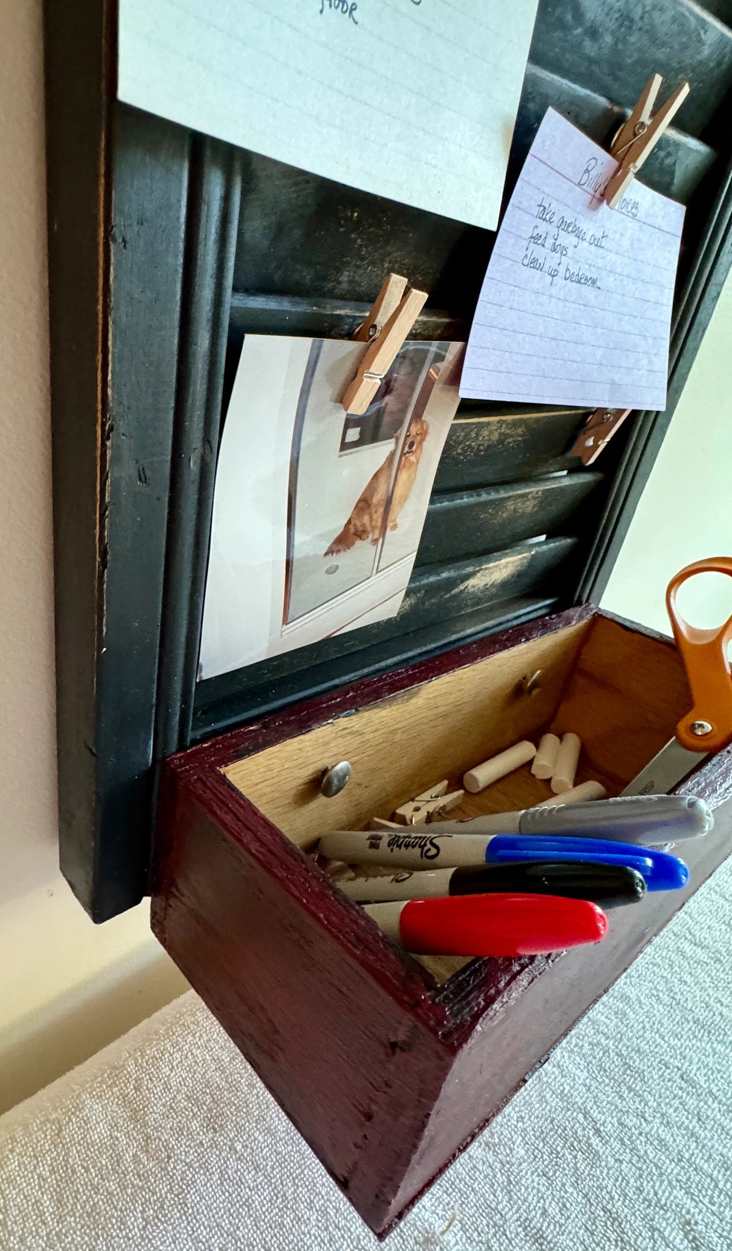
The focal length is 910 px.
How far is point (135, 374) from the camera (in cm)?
28.8
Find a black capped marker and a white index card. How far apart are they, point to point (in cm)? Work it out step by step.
Black capped marker: pixel (507, 881), depth ~ 32.4 cm
White index card: pixel (575, 284), depth ~ 41.1 cm
Gap in the image plane ~ 24.8 cm
Depth gap = 41.1 - 32.4 = 8.7 cm
Straight-line distance = sqrt(gap in the image plane**2 + depth gap**2) = sqrt(24.8**2 + 8.7**2) = 26.3 cm
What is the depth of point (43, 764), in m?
0.377
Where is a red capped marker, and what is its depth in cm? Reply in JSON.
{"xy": [491, 925], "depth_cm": 30.0}
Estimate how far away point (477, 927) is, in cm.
30.3
